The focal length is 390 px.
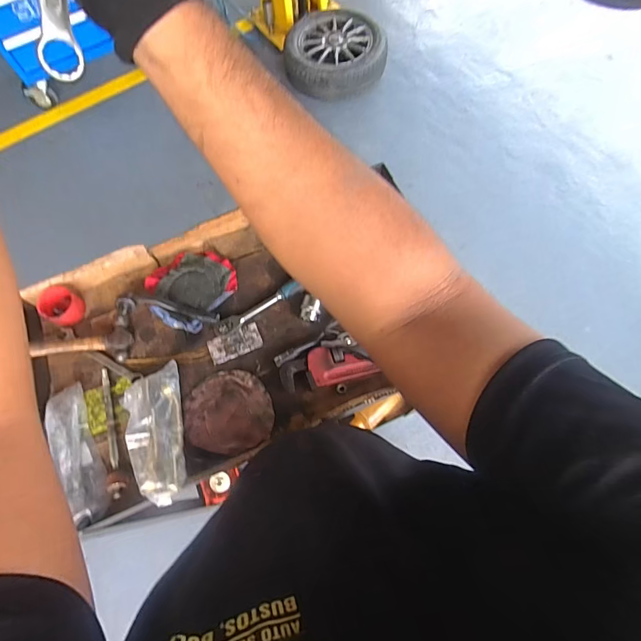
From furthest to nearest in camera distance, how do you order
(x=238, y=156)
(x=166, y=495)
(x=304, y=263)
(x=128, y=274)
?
(x=128, y=274), (x=166, y=495), (x=304, y=263), (x=238, y=156)

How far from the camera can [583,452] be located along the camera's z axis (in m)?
0.191

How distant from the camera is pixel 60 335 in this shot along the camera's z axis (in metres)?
0.781

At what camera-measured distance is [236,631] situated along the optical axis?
20.5cm

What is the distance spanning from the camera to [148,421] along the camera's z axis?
2.179 feet

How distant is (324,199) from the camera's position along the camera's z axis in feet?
0.786

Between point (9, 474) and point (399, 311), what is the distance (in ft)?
0.763

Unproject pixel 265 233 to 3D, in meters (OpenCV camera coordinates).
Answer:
(-0.037, -0.059, 0.267)

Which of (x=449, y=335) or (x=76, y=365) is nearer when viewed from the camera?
(x=449, y=335)

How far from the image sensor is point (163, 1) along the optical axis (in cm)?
21.0

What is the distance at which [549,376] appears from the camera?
21.4cm

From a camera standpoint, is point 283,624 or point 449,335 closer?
point 283,624

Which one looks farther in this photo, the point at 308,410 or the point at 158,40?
the point at 308,410

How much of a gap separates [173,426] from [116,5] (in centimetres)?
60.3

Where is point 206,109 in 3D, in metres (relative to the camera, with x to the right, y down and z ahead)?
(-0.066, -0.121, 0.227)

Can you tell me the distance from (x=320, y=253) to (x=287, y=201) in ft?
0.125

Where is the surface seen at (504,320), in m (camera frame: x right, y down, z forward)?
(0.113, 0.000, 0.242)

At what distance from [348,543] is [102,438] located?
0.618 meters

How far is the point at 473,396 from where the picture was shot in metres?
0.228

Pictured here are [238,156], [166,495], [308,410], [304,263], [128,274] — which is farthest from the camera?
[128,274]

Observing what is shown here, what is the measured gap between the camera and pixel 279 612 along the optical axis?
0.692 ft

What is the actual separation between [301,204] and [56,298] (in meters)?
0.755

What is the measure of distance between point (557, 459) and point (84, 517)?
0.705 m
